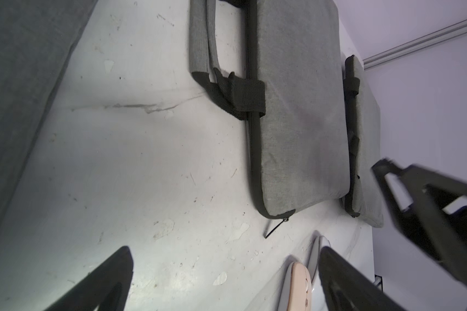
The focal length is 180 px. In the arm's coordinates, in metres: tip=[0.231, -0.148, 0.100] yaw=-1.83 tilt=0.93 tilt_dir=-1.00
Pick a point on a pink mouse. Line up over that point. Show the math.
Pink mouse: at (297, 292)
Spot straight below the gripper: (163, 229)
Error right in the image ≈ 0.178 m
Error up in the image ≈ -0.099 m
Image right, in the arm's axes = (cos(yaw), sin(yaw)) = (cos(-1.83), sin(-1.83)) = (-0.256, -0.967)
Image up, in the arm's axes = (-sin(yaw), cos(yaw)) = (0.967, -0.256)
Move = error right × image right + error up × image up = 0.178 × (-0.256, -0.967) + (-0.099) × (0.967, -0.256) = (-0.141, -0.147) m
Goal = tip + move = (0.231, -0.148) + (-0.141, -0.147) = (0.090, -0.295) m
Distance to move = √((-0.141)² + (-0.147)²) = 0.204 m
Lined up before the move (within 0.02 m)? 0.204 ≥ 0.02, so no
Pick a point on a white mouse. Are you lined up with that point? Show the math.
White mouse: at (317, 300)
Spot straight below the gripper: (163, 229)
Error right in the image ≈ 0.255 m
Error up in the image ≈ -0.139 m
Image right, in the arm's axes = (cos(yaw), sin(yaw)) = (cos(-1.83), sin(-1.83)) = (-0.256, -0.967)
Image up, in the arm's axes = (-sin(yaw), cos(yaw)) = (0.967, -0.256)
Move = error right × image right + error up × image up = 0.255 × (-0.256, -0.967) + (-0.139) × (0.967, -0.256) = (-0.200, -0.211) m
Goal = tip + move = (0.231, -0.148) + (-0.200, -0.211) = (0.031, -0.359) m
Distance to move = √((-0.200)² + (-0.211)²) = 0.291 m
Lined up (within 0.02 m)? 0.291 ≥ 0.02, so no
